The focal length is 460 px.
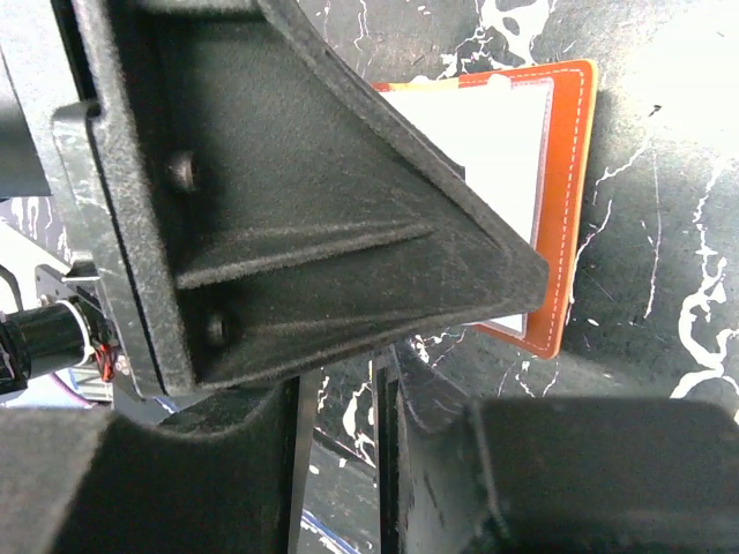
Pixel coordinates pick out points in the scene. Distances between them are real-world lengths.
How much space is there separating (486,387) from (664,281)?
9.0 centimetres

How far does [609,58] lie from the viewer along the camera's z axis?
0.166m

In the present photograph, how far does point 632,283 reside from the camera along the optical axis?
17.7 centimetres

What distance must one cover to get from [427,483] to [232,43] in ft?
0.223

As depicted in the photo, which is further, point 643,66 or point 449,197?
point 643,66

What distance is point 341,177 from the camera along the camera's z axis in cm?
8.1

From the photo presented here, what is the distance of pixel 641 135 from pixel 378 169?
0.133 metres

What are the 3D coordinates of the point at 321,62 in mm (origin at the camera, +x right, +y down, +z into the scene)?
(-7, -32, 66)

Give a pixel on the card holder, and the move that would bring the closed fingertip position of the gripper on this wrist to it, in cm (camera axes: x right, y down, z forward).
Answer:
(572, 174), offset (7.6, -5.2, 0.2)

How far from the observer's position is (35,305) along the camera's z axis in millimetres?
514

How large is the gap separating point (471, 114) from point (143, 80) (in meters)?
0.137

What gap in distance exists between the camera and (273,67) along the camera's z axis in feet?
0.234

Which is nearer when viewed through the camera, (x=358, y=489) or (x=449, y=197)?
(x=449, y=197)

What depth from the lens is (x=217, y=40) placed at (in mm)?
68

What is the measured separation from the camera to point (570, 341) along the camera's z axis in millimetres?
194

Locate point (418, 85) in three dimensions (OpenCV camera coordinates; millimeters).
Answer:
(21, -86, 198)

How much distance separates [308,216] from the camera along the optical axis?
0.083m
